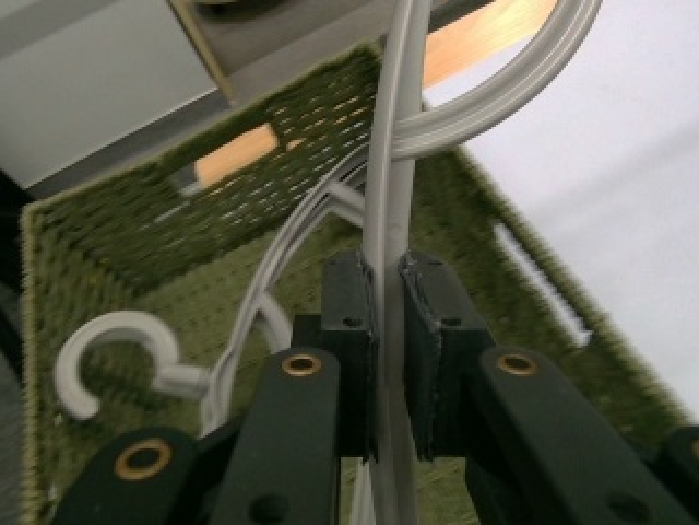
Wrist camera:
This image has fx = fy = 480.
Operator: Where along the depth axis is the spot at <160, 44>, counting from the camera in mm?
Robot: 1254 millimeters.
Operator: Where along the depth axis is the spot at <143, 33>, counting from the camera in mm?
Robot: 1212 millimeters.
Operator: Where along the depth axis is the spot at <501, 106>, counting from the camera in mm?
Robot: 100 millimeters.
